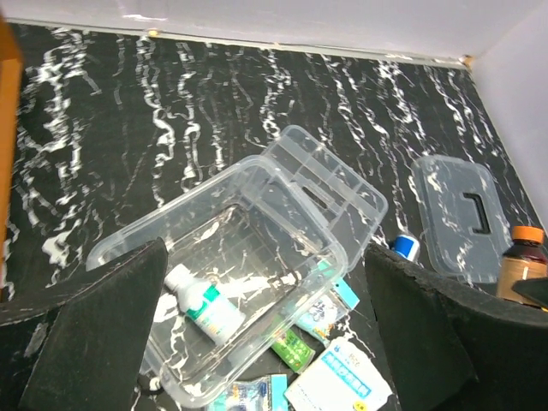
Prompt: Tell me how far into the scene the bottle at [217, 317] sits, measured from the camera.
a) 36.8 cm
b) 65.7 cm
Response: a

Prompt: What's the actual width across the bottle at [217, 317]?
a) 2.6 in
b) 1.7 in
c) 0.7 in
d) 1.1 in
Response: b

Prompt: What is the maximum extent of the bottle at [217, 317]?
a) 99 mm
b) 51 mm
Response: a

